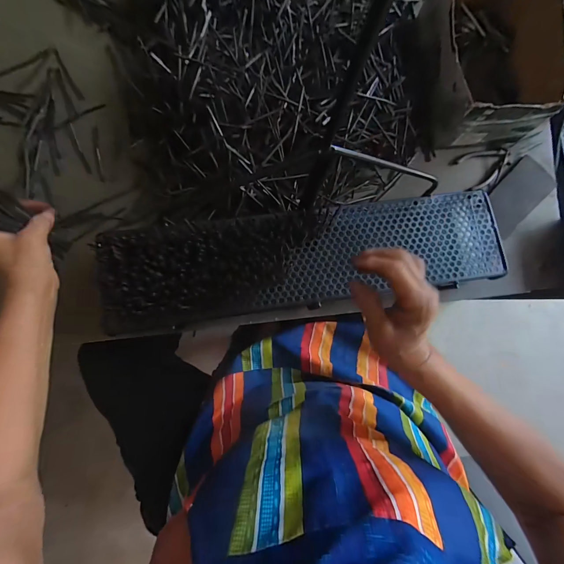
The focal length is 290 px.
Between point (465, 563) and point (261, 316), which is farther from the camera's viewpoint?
point (261, 316)

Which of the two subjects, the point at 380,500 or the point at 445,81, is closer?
the point at 380,500

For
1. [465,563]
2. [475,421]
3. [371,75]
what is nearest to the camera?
[465,563]

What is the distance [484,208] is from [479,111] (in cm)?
15.3

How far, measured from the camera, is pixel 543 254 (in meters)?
0.57

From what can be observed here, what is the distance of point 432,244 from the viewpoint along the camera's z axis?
0.46 metres

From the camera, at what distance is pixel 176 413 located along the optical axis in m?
0.52

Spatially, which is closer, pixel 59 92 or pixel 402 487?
pixel 402 487

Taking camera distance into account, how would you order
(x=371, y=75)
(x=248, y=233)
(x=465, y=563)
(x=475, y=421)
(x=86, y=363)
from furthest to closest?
(x=86, y=363) > (x=371, y=75) > (x=248, y=233) > (x=475, y=421) > (x=465, y=563)

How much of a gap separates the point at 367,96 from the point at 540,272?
1.515 feet

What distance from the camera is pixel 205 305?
1.377 ft

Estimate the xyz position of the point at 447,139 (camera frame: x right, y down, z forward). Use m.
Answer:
(0.303, -0.261, 0.530)

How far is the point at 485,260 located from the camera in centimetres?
45.7

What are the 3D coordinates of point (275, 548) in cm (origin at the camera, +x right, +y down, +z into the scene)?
(-0.4, 17.2, 18.6)

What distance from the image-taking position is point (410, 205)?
461mm

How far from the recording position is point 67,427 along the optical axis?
37.35 inches

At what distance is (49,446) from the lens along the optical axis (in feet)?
2.95

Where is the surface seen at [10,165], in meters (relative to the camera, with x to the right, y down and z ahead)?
(-0.464, -0.200, 0.493)

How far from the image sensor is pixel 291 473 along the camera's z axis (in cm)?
25.5

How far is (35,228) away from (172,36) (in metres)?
0.37

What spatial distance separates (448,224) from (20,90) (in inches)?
29.51

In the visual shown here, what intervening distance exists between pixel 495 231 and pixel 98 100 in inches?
27.90

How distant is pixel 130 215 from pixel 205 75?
254mm
